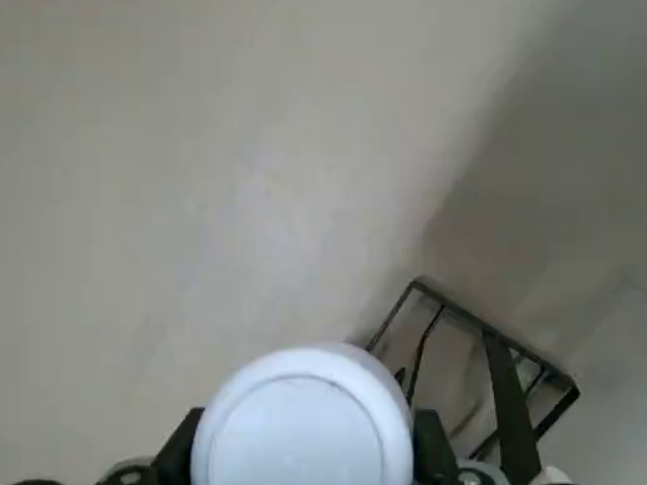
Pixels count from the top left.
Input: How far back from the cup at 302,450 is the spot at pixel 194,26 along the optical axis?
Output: 0.215 metres
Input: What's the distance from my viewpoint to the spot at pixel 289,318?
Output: 0.352 metres
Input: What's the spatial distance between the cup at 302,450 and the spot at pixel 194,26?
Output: 0.302 metres
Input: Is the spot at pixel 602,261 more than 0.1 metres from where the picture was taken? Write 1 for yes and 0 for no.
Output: 1
